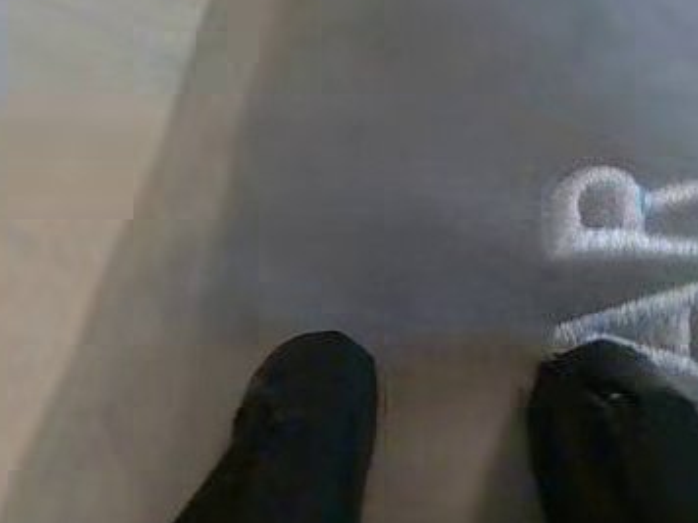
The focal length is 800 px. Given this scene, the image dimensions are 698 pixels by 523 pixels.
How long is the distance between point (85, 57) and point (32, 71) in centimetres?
2.5

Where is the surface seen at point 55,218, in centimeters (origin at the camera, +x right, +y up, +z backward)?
(-10.7, 1.5, -30.0)

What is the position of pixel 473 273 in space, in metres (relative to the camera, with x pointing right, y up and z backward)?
(0.019, -0.002, -0.119)

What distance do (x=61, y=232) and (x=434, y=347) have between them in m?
0.218

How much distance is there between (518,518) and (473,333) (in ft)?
0.092

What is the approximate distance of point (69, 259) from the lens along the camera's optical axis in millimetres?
289

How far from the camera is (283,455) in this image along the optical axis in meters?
0.072

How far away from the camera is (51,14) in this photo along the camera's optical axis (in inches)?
15.34

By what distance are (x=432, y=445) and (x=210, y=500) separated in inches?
1.74

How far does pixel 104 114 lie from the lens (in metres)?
0.344

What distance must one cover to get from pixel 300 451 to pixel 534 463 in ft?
0.096

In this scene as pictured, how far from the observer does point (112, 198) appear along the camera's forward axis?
308mm

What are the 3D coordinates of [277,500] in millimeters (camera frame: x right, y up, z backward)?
(-6, -20, -66)

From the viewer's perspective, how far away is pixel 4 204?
0.986ft

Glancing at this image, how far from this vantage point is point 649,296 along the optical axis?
11.1cm

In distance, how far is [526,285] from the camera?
11.5 cm

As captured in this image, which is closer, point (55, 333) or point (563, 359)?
point (563, 359)

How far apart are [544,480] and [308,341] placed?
0.106 feet

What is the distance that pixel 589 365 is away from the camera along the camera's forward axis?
0.085 metres
